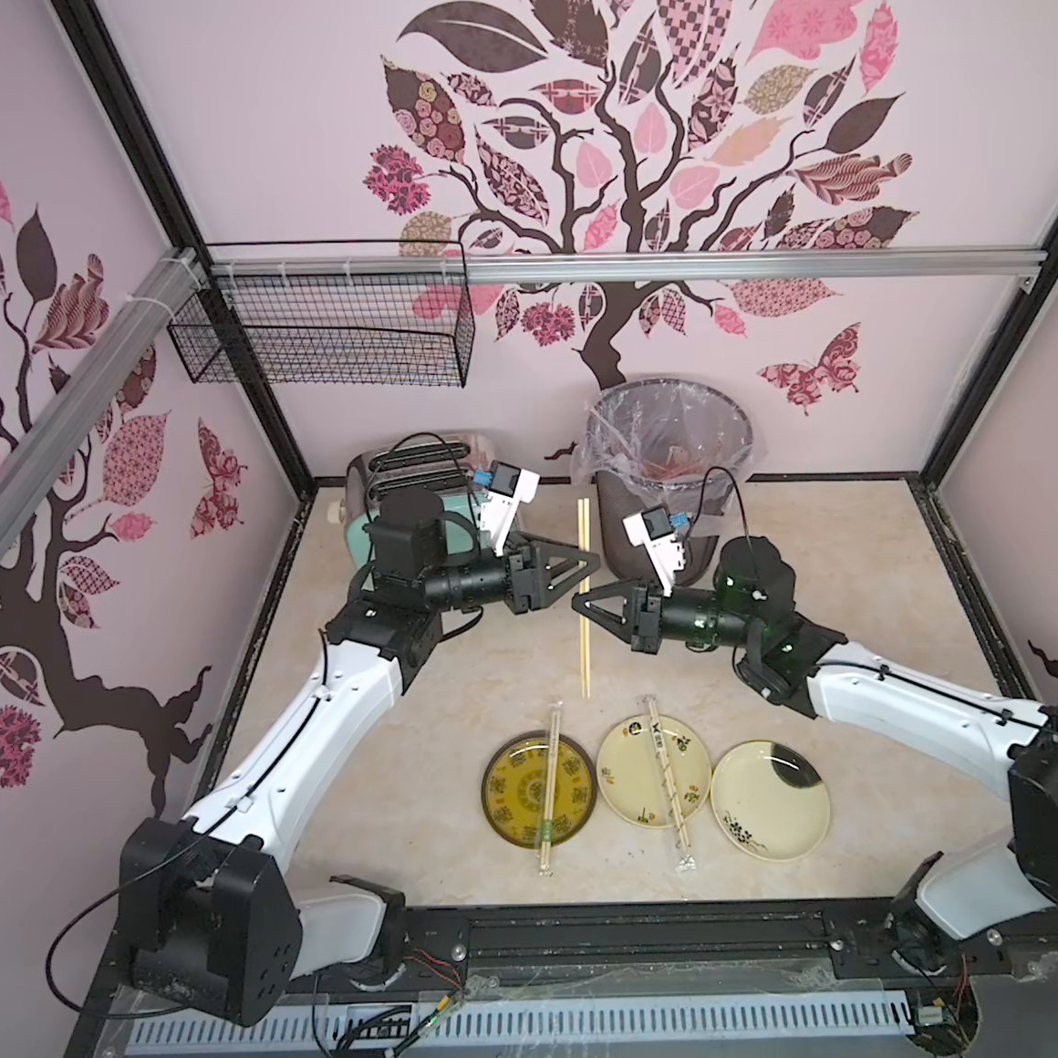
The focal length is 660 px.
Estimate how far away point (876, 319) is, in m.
1.054
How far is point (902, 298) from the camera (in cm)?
102.8
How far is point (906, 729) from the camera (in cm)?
53.8
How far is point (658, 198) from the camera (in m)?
0.898
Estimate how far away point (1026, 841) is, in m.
0.465
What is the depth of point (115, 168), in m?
0.793
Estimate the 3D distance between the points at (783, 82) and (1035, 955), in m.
1.058
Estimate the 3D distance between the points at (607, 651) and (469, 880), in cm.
36.0
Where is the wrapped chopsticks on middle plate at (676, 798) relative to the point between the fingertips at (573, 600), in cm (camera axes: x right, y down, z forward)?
12.8, 26.4, 12.1
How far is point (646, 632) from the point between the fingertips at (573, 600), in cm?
10.0
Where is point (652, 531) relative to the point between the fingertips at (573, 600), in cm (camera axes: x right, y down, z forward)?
8.3, -7.5, -4.7
